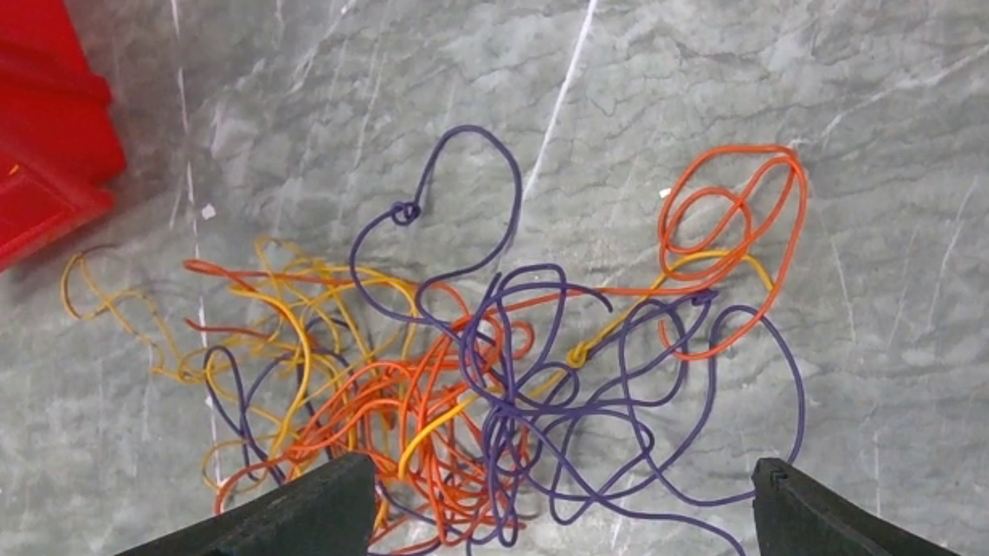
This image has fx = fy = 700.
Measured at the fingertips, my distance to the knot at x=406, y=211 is 6.3in.
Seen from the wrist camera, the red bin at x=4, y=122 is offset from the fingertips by 8.4in to the left.
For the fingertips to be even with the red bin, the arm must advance 6.2in.
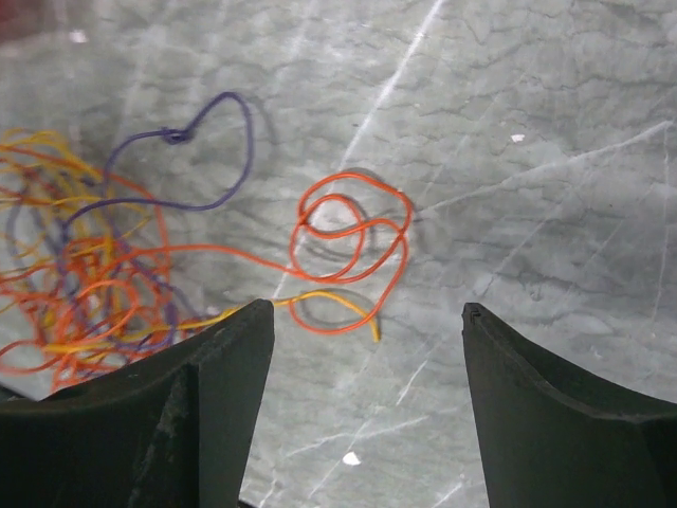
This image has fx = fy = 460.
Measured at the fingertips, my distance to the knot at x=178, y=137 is 5.0in.
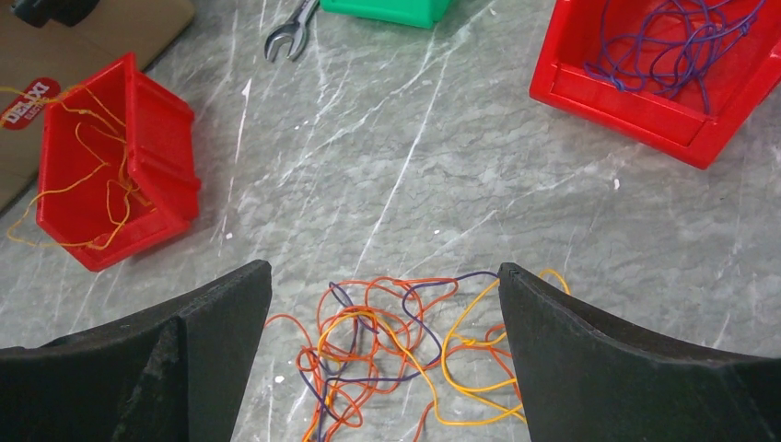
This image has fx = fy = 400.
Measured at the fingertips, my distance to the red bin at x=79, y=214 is 15.6in.
